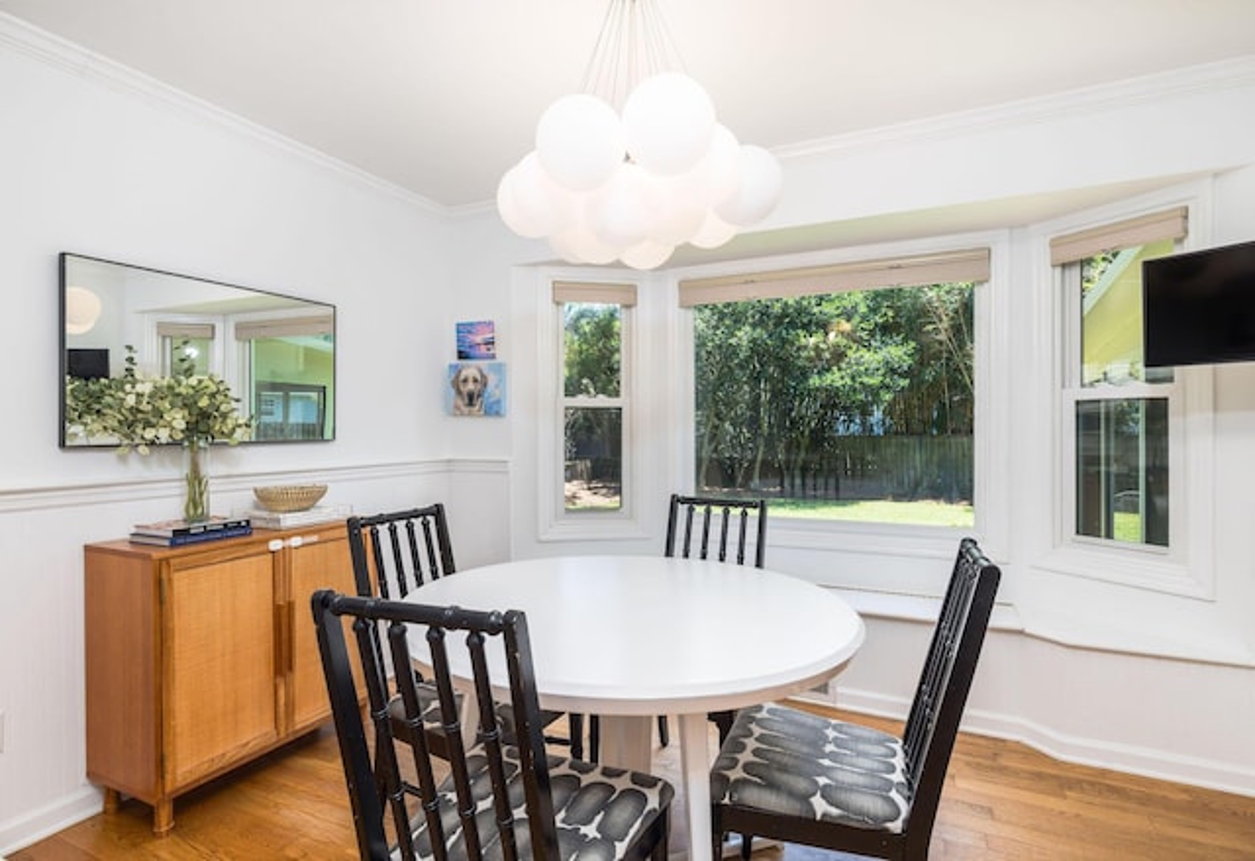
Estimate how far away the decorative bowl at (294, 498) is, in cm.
255.4
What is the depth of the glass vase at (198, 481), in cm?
235.7
